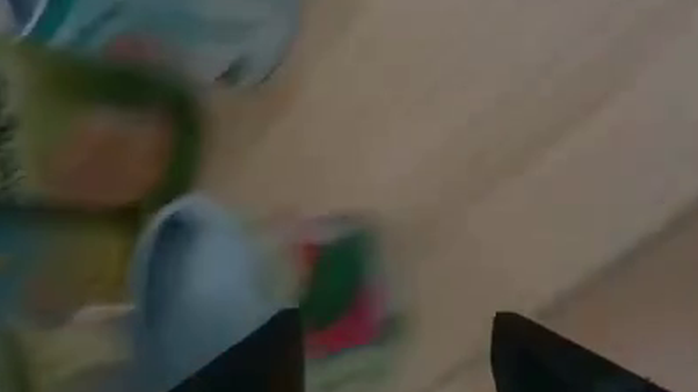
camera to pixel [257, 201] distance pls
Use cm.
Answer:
Approx. 23.3 cm
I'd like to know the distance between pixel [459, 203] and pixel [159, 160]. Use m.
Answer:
Approx. 0.140 m
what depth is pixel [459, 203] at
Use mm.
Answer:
Approx. 162 mm
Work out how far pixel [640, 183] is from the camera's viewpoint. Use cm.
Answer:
Approx. 12.7 cm
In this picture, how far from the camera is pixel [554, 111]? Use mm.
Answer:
Approx. 144 mm
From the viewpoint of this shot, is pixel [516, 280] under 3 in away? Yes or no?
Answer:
No
